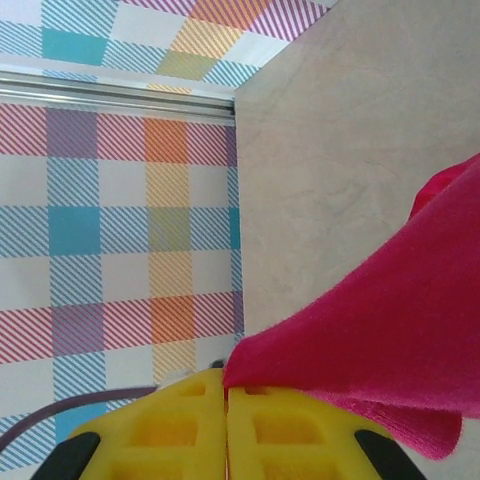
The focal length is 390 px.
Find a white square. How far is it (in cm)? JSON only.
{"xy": [18, 175], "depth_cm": 66.2}
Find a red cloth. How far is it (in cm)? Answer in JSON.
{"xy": [425, 340], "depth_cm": 8.2}
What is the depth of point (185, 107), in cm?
77.9
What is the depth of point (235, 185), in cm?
83.4
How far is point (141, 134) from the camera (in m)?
0.755
